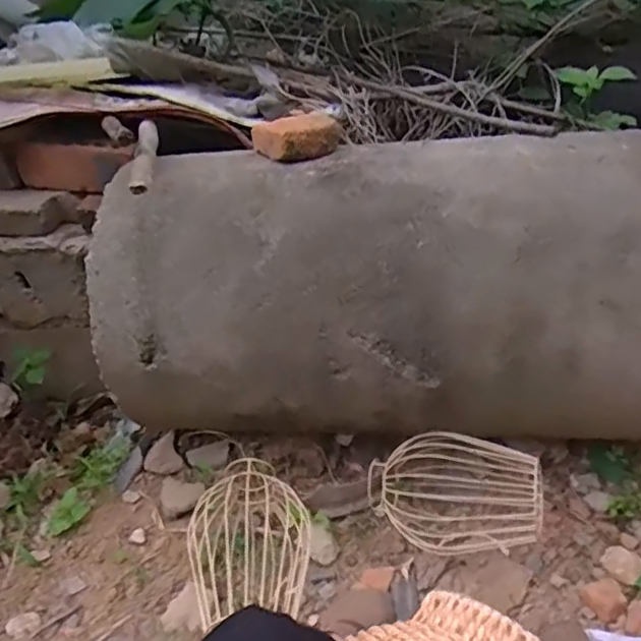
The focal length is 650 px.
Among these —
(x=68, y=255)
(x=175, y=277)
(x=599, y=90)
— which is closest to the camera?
(x=175, y=277)

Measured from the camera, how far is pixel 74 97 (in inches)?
47.92

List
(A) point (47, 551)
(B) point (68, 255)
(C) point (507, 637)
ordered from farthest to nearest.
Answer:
(B) point (68, 255) → (A) point (47, 551) → (C) point (507, 637)

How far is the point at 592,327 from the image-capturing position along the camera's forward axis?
2.842ft

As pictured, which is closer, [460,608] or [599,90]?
[460,608]

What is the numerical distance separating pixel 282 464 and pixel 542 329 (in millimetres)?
519

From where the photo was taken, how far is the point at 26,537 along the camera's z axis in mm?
1099

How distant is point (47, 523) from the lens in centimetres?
110.8

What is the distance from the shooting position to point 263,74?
4.548ft

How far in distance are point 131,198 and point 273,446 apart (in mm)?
501

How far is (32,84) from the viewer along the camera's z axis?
116.4 cm

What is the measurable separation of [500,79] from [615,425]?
77.2 centimetres

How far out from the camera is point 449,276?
2.910 ft

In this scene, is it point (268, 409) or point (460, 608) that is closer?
point (460, 608)

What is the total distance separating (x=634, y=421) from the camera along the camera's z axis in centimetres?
93.2

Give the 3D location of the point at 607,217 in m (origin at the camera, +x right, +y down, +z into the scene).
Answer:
(0.388, -0.139, 0.872)

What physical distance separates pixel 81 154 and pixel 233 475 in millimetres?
644

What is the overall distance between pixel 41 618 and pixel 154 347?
0.44 metres

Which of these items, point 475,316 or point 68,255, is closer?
point 475,316

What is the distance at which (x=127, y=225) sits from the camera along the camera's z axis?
0.99 metres

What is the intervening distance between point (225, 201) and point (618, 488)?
789 mm

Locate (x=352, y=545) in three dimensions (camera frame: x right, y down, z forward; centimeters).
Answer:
(5.1, 36.1, 103.4)

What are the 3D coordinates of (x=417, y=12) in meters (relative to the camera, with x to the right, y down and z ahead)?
(0.262, -0.831, 1.746)
